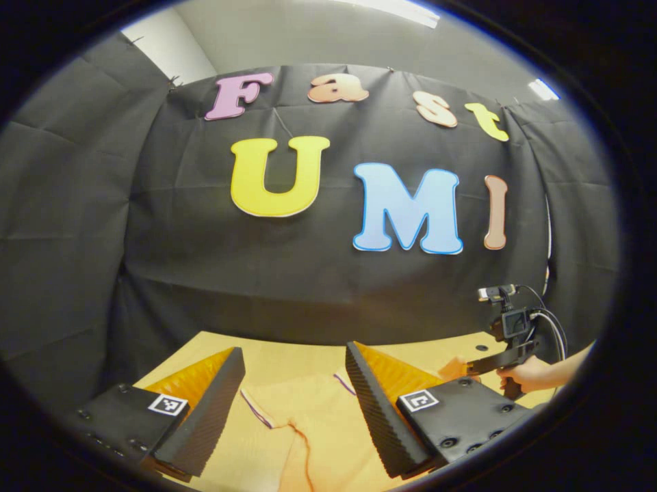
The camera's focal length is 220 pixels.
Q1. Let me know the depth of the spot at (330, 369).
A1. 53.2 centimetres

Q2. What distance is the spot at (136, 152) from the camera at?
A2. 66.8 centimetres

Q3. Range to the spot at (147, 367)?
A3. 60.8 centimetres

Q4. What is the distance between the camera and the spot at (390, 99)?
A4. 75.9 centimetres

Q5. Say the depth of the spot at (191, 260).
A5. 66.6 centimetres

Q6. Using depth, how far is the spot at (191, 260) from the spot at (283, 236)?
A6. 34.9 centimetres

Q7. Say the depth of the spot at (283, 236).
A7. 69.8 centimetres

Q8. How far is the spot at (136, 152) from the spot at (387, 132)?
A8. 116.8 centimetres

